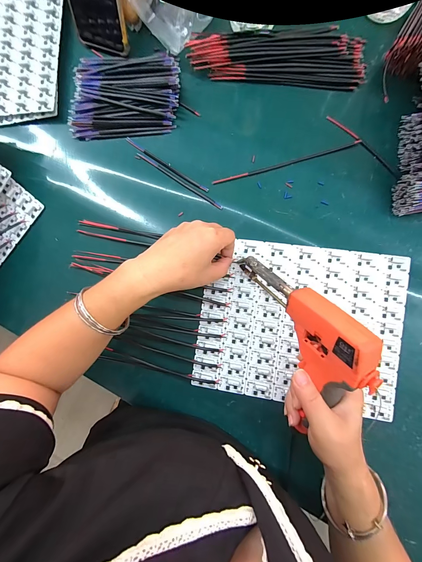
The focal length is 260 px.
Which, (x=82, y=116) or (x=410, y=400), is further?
(x=82, y=116)

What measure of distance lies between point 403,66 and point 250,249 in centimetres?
28.8

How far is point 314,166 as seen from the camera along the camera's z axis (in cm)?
33.5

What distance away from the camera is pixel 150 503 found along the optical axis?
0.155m

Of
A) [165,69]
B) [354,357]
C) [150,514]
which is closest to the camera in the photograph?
[150,514]

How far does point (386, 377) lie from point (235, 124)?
379mm

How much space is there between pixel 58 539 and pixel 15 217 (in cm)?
39.2

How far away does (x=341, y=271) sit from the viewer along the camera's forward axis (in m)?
0.320

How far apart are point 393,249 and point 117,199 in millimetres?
362

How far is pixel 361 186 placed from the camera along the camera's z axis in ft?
1.070

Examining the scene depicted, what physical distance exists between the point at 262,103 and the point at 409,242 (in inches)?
10.39

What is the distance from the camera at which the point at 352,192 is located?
32.7 centimetres

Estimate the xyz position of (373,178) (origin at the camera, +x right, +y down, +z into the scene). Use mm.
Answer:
(205, -130, 324)

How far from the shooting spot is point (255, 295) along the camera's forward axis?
0.335 metres

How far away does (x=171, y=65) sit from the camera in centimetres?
34.7

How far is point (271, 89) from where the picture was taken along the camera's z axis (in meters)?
0.351

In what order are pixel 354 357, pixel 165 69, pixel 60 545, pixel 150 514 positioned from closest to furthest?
pixel 60 545 < pixel 150 514 < pixel 354 357 < pixel 165 69

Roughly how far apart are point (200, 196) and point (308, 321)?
0.215m

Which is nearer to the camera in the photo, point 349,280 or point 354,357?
point 354,357

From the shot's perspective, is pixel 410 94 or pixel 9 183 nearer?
pixel 410 94

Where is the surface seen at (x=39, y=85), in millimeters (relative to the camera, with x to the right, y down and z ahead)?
(-247, -281, 369)

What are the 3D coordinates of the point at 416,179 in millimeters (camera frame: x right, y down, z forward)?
(221, -109, 277)

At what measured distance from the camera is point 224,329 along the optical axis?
33.8cm
